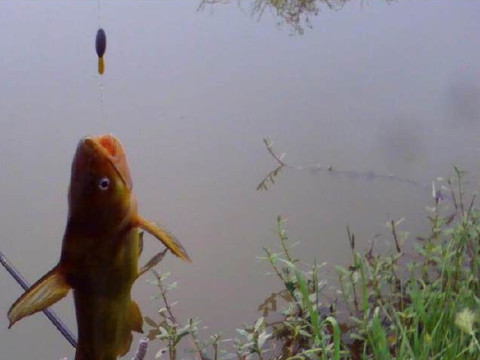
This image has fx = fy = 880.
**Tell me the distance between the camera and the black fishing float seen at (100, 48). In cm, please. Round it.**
about 52 centimeters

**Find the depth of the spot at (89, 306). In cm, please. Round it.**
about 51 centimeters

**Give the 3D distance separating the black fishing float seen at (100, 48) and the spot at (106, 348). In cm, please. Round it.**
about 18 centimeters

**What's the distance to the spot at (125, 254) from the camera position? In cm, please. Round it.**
about 52 centimeters

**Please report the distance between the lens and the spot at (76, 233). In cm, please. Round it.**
about 51 centimeters

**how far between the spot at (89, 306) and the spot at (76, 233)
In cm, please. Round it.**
about 4 centimeters

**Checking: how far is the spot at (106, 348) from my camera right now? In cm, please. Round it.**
about 53 centimeters

